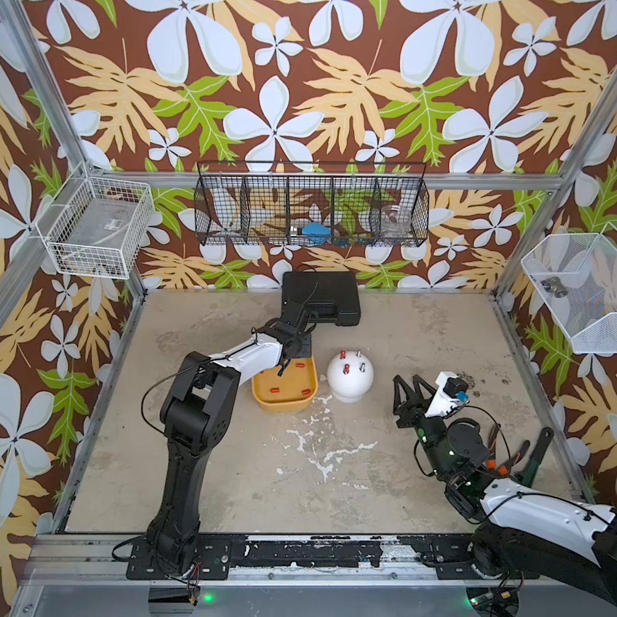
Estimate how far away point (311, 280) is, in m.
1.188
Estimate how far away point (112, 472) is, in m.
0.874
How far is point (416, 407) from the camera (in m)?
0.703
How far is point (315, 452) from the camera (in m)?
0.895
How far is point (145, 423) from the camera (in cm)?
55.1
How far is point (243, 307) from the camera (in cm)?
119.3
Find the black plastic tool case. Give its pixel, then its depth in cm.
(305, 295), 115.8 cm
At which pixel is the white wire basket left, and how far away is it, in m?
(108, 236), 0.834 m
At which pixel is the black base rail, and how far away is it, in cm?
(214, 557), 75.5 cm
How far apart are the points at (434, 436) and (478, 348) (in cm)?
49.9
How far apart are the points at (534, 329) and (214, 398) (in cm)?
98.1
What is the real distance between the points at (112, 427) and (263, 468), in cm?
39.5
